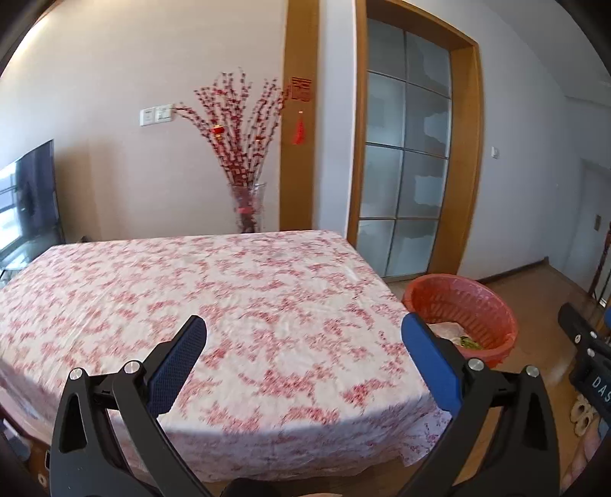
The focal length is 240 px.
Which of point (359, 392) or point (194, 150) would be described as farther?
point (194, 150)

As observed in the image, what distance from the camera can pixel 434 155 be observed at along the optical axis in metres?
1.477

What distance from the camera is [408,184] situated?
1536mm

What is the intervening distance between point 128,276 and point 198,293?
21.4 cm

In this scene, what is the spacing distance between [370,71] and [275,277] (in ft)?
4.743

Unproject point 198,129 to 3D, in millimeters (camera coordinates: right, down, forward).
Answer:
(-483, -540, 888)

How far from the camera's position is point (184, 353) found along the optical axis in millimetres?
84

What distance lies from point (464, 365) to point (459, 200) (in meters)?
1.821

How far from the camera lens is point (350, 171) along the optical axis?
3.661 ft

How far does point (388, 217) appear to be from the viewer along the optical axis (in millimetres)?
1613

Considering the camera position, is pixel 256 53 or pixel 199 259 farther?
pixel 256 53

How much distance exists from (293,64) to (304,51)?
0.295 ft

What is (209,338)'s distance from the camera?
0.312 m

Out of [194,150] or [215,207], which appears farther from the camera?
[215,207]

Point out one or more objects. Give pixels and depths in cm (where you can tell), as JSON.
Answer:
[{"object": "frosted glass door", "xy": [405, 153]}, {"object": "red plastic basket", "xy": [464, 311], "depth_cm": 50.5}, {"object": "table", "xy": [214, 306], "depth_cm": 38.3}]

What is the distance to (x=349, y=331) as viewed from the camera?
0.344 meters

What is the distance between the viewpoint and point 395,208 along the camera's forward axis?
159.2cm

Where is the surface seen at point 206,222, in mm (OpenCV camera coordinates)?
(-478, -128, 1076)
